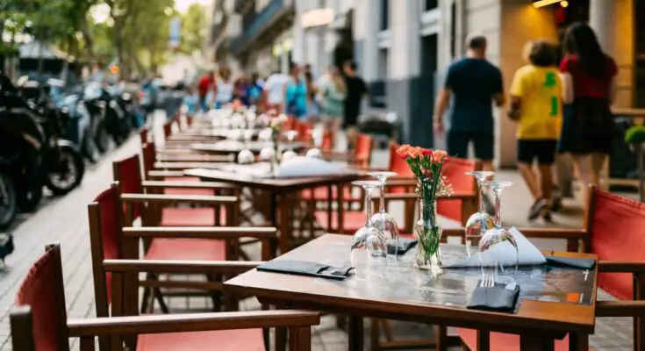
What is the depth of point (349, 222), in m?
7.078
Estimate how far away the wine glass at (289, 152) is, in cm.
710.9
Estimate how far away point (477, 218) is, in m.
3.365
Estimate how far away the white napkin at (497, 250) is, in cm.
343.6
